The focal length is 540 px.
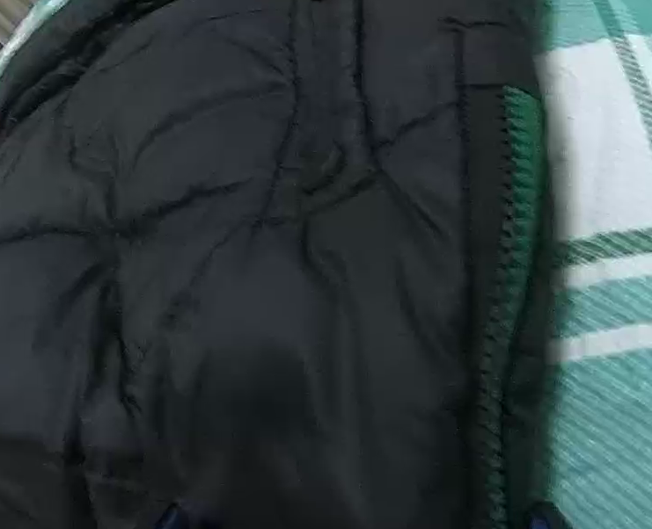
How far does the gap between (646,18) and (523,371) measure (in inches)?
5.79

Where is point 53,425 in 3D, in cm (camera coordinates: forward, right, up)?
(14.3, -8.2, -4.5)

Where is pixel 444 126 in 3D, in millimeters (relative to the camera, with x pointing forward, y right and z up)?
(124, 27, 33)

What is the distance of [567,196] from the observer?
140 millimetres

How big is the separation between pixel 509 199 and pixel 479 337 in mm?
33

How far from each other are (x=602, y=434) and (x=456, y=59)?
3.95 inches

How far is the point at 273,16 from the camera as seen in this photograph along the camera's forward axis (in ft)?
0.67

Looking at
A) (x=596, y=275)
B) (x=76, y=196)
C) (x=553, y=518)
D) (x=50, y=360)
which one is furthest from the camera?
(x=76, y=196)

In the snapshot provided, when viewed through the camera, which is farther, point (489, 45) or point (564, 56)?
point (564, 56)

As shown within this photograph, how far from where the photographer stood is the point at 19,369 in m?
0.16

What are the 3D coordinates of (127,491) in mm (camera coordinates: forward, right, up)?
(127, -53, -57)

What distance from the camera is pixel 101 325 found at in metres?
0.15

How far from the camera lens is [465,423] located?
9.4cm

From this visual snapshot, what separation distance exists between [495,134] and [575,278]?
0.04 meters

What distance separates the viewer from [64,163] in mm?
211

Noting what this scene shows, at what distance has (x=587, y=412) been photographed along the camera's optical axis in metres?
0.11

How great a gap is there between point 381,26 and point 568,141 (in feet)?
0.22

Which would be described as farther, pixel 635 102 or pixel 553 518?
pixel 635 102

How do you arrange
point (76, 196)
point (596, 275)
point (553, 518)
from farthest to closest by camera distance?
1. point (76, 196)
2. point (596, 275)
3. point (553, 518)

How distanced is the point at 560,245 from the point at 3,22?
8.618 feet

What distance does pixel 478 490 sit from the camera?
0.09m

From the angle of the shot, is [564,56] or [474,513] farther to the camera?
[564,56]

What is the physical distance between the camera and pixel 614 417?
0.342 feet
